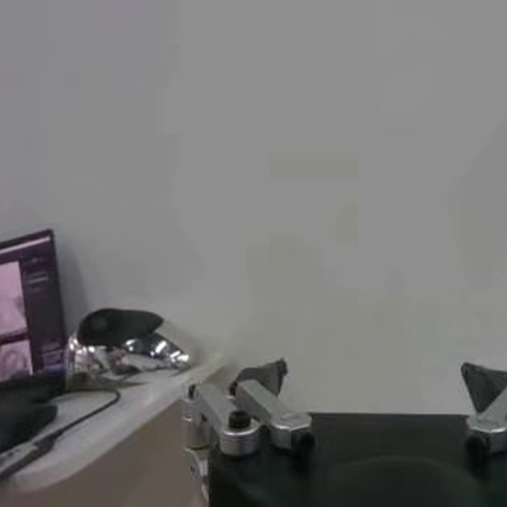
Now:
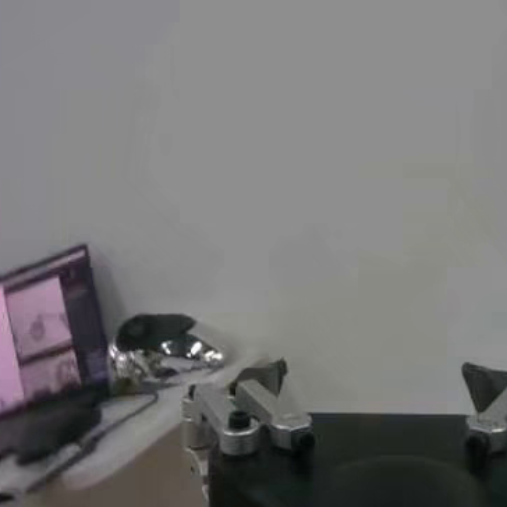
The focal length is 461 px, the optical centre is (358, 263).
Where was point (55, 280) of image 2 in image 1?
[13, 264]
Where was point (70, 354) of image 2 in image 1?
[23, 343]
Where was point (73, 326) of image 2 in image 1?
[29, 314]
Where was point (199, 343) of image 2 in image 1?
[165, 343]
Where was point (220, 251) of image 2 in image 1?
[195, 250]
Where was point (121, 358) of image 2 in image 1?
[81, 352]
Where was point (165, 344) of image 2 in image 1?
[129, 341]
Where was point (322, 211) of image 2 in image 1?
[303, 220]
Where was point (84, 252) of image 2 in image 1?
[49, 238]
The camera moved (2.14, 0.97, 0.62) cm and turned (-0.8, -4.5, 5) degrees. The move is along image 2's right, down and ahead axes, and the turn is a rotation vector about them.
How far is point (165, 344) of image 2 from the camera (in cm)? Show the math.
Match in image 1: (129, 341)
Lens distortion: small
Without the rotation = (129, 341) rotated by (0.8, 4.5, -5) degrees = (180, 349)
Parallax in x = 180 − 165 = 15 px
Pixels from centre = 180 − 358 = -178 px
Depth = (focal length × move right − pixels from centre × move ahead) ÷ parallax = (461 × 2.14 − (-178) × 0.62) ÷ 15 = (986.54 − (-110.36)) ÷ 15 = 1096.9 ÷ 15 = 73.1 cm
